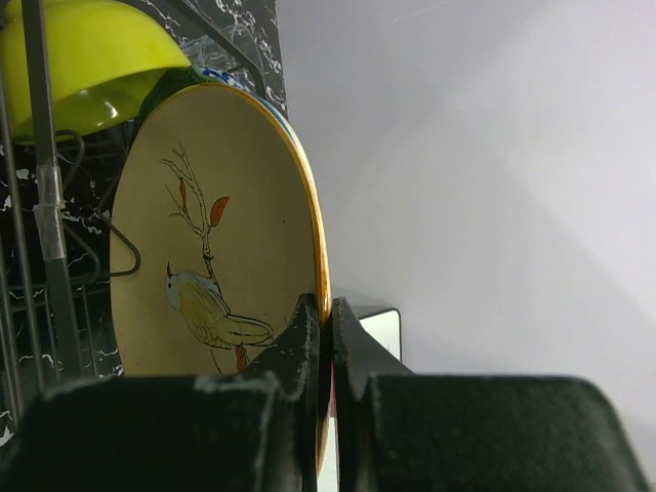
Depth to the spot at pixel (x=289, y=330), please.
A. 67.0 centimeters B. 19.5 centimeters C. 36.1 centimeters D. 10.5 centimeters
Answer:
D
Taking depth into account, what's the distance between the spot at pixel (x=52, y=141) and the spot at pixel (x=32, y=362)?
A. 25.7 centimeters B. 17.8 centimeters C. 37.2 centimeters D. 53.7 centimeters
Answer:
B
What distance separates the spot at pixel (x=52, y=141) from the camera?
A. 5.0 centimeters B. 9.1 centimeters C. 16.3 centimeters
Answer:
C
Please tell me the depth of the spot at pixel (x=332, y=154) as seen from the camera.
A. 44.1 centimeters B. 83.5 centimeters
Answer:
B
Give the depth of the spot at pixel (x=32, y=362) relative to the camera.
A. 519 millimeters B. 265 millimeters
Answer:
B
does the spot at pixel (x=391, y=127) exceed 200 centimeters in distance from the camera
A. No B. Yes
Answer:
A
